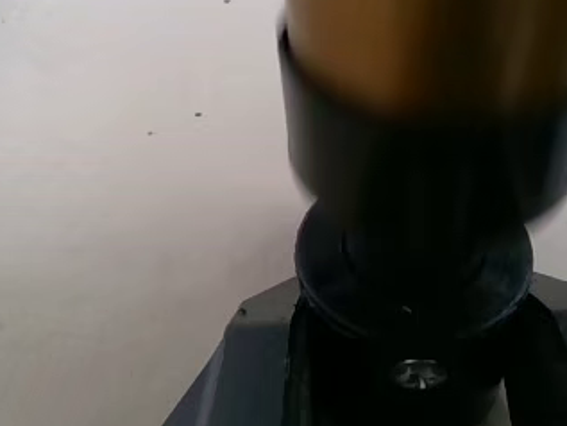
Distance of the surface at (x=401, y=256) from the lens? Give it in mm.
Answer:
Close to 73 mm.
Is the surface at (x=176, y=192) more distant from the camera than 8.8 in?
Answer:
No.
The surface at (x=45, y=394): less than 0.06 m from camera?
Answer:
No.
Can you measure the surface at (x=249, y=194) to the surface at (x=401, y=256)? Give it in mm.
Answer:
Around 49 mm.
